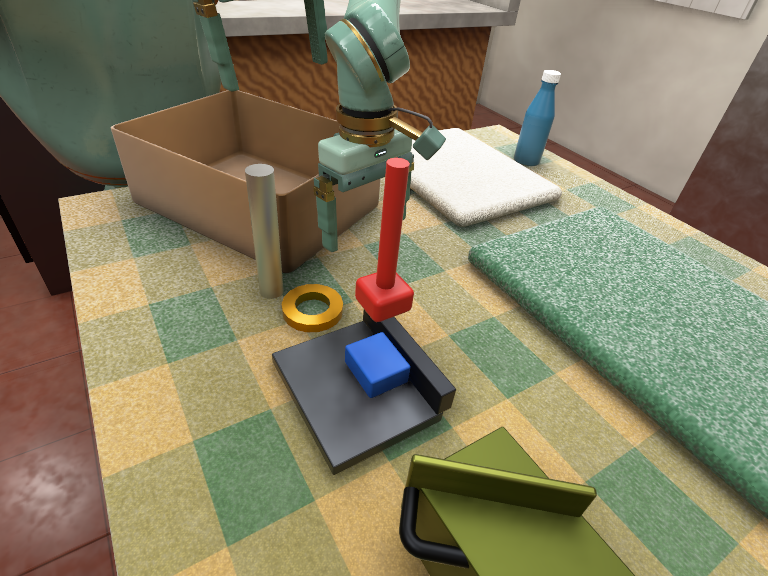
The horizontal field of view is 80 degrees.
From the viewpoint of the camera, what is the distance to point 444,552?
31.1 cm

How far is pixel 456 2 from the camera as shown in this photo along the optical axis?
1.910 meters

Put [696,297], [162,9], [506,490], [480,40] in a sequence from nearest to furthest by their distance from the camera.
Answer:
[506,490] → [696,297] → [162,9] → [480,40]

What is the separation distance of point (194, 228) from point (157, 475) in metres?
0.406

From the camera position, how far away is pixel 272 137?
883mm

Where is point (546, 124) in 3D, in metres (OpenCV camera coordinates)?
(0.340, -0.342, 0.961)

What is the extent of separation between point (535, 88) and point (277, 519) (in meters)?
3.503

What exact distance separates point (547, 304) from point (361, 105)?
13.57 inches

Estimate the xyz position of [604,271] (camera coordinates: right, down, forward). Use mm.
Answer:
(324, -24, 675)

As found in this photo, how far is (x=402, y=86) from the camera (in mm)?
1863

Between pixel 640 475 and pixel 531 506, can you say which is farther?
pixel 640 475

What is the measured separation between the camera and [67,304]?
65.52 inches

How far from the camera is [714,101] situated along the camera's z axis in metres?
2.369

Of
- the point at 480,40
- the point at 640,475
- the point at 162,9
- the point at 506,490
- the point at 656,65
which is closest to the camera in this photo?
the point at 506,490

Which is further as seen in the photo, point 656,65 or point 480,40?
point 656,65

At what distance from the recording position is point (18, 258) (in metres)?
1.837

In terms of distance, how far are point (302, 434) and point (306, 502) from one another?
0.070 meters

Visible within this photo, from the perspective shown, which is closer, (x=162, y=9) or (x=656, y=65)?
(x=162, y=9)

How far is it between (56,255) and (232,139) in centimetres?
111.3

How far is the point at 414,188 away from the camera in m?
0.872

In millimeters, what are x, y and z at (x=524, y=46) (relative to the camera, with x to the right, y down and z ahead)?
(995, -1710, 3257)

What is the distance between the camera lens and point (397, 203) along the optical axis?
0.372 meters

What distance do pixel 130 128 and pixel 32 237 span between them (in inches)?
44.52
